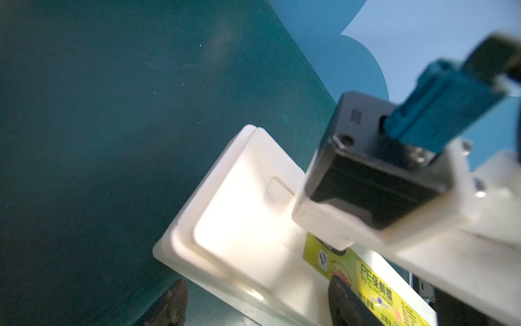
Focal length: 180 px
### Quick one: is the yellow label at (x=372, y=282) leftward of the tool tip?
no

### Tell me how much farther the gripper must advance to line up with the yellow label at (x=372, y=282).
0.6 in

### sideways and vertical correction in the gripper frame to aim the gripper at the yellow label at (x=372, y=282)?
right 3.0 in and down 1.0 in

